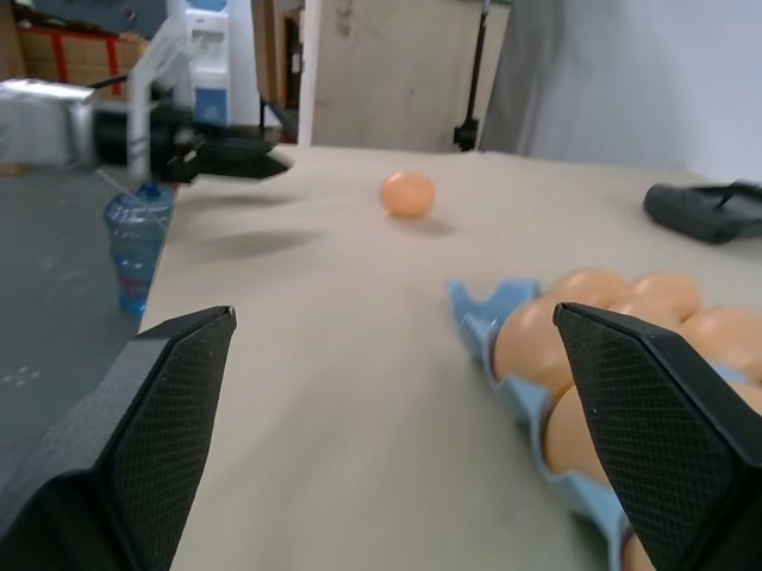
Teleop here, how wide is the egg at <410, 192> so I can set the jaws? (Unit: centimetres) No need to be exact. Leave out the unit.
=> 5
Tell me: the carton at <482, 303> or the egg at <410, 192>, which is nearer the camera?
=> carton
